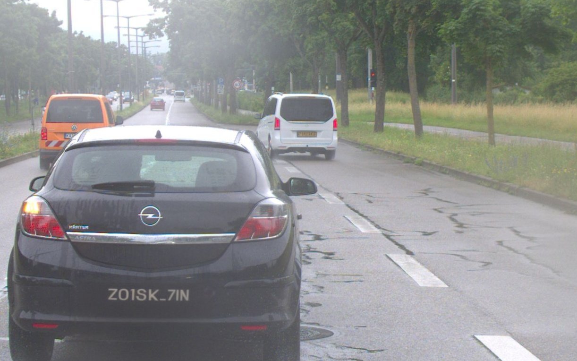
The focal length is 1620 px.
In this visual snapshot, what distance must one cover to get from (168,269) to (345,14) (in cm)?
6658

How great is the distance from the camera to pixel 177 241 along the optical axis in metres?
8.34

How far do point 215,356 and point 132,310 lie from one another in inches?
19.2

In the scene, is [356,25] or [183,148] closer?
[183,148]

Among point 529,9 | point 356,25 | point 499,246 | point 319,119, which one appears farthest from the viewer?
point 356,25

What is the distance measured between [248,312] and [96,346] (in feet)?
2.61

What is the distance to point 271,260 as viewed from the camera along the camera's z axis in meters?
8.35

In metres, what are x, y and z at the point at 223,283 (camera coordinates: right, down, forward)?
(-0.33, 0.52, 8.33)

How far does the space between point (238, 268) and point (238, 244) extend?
0.20 m

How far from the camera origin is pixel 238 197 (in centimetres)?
842

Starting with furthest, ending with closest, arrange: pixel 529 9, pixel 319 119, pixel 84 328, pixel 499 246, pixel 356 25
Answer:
pixel 356 25 > pixel 319 119 > pixel 529 9 > pixel 499 246 > pixel 84 328

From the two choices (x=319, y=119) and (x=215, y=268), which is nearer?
(x=215, y=268)

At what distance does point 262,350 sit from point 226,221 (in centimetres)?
69

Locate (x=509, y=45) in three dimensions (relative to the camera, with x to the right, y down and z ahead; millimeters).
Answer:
(5274, -3212, 38753)

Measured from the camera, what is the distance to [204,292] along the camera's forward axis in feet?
27.2

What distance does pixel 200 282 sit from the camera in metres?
8.34

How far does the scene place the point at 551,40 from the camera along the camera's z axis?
131 feet

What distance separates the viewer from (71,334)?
8.36 m

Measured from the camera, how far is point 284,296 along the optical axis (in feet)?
27.6

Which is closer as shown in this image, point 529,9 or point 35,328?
point 35,328

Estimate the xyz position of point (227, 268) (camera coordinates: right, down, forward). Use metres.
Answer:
(-0.32, 0.45, 8.36)

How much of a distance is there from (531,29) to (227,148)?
3134 cm

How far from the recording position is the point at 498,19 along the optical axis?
39495mm
